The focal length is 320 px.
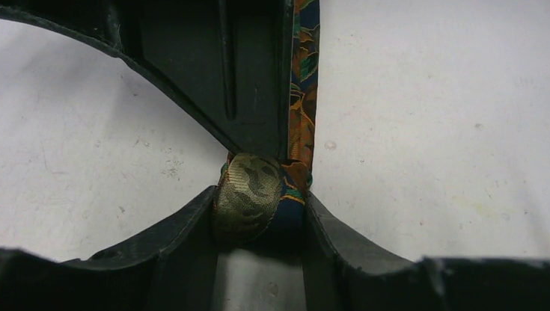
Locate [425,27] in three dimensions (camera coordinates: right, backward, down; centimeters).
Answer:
(10.7, -23.1, -9.1)

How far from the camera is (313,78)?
0.19 meters

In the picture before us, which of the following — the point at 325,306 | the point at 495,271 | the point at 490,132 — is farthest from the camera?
the point at 490,132

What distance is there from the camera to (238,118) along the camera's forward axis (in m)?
0.13

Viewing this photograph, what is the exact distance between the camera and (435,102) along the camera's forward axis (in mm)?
193

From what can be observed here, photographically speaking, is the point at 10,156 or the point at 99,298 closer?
the point at 99,298

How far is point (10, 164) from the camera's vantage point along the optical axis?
0.518ft

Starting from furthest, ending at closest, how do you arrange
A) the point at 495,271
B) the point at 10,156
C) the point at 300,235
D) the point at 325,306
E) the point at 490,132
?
the point at 490,132 → the point at 10,156 → the point at 300,235 → the point at 325,306 → the point at 495,271

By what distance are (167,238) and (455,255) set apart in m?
0.13

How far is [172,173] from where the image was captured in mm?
159

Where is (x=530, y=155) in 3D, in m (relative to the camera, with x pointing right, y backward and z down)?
(0.138, -0.174, 0.000)

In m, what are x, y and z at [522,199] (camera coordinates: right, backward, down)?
(0.123, -0.160, 0.022)

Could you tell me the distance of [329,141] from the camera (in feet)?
0.57

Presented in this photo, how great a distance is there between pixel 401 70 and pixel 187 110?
0.474 feet

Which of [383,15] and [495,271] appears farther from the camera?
[383,15]

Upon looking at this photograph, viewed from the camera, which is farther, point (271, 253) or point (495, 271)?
point (271, 253)

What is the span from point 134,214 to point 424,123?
0.525 feet

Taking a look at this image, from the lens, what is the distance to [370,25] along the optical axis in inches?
9.01

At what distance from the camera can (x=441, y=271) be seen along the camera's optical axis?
32mm

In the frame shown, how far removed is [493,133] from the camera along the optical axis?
0.18m

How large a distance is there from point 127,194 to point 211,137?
5.0cm

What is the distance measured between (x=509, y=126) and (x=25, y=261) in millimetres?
222

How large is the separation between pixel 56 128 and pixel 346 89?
164mm
